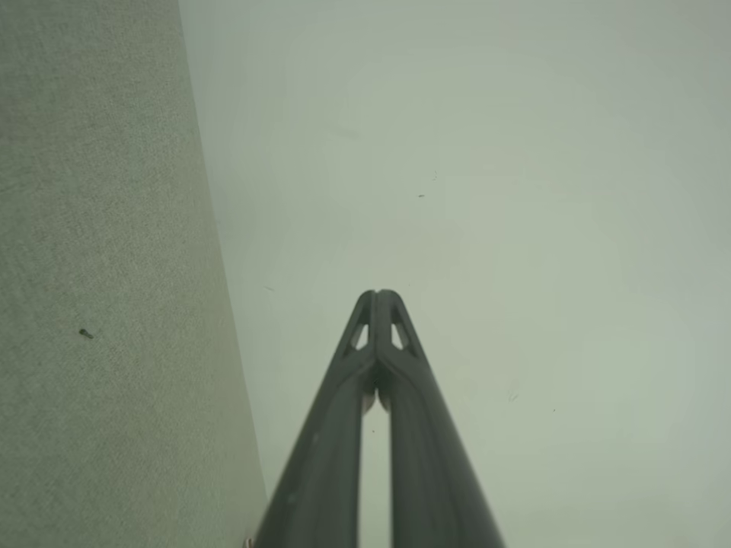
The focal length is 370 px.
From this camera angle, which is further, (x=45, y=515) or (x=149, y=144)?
(x=149, y=144)

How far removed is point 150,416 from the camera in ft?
0.777

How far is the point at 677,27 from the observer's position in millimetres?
383

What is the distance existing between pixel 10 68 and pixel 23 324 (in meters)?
0.098

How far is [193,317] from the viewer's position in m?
0.291

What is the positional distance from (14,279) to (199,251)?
15.0 centimetres

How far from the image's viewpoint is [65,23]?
0.495ft

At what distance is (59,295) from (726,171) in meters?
0.666

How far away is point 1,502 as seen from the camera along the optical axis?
0.137 m

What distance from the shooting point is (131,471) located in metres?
0.222

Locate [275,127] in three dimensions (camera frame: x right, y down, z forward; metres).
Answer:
(-0.118, -0.191, 0.479)

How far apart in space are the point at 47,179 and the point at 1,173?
2.0 centimetres

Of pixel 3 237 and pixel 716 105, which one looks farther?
pixel 716 105

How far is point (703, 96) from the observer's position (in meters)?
0.409

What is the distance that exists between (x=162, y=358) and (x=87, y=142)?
0.458 feet

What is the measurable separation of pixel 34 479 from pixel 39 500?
0.43 inches

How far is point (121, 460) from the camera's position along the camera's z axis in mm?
211

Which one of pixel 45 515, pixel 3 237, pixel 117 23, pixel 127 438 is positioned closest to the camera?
pixel 3 237

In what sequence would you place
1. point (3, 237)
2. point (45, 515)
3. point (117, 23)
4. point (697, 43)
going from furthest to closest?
point (697, 43)
point (117, 23)
point (45, 515)
point (3, 237)

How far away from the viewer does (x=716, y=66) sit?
39.5 centimetres

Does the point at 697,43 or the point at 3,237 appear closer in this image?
the point at 3,237

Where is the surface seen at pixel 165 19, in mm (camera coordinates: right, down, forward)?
(-124, -158, 222)

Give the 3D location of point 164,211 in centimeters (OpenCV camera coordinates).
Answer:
(-12.9, -4.0, 23.7)
